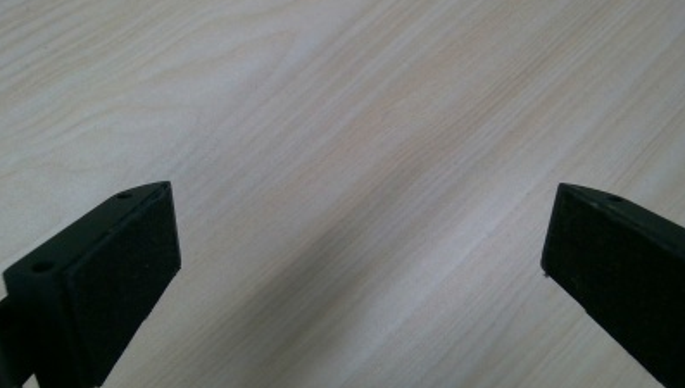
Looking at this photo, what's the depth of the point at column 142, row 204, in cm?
7.8 cm.
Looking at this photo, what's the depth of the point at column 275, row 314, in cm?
15.1 cm.
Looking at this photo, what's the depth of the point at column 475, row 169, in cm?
17.8 cm.
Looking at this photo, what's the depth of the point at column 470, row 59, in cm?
19.0 cm.
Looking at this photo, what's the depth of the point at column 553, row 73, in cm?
19.7 cm.
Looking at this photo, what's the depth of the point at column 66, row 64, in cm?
15.8 cm.
